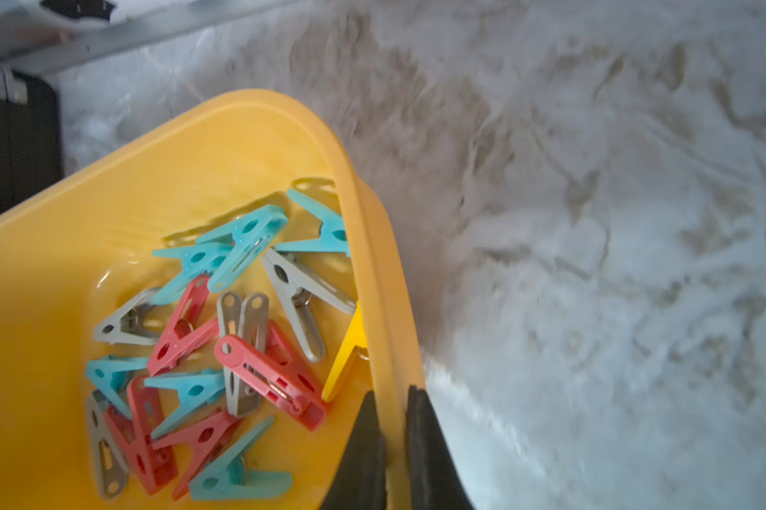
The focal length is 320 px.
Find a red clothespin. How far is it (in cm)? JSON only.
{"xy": [289, 388], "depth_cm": 15.0}
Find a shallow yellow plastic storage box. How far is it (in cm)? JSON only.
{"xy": [50, 267], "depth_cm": 17.7}
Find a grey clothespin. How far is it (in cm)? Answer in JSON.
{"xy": [296, 281], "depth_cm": 15.4}
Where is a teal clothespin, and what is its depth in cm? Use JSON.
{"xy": [221, 481], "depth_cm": 16.4}
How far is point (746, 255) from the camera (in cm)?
12.6
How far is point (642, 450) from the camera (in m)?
0.14
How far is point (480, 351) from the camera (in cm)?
15.9
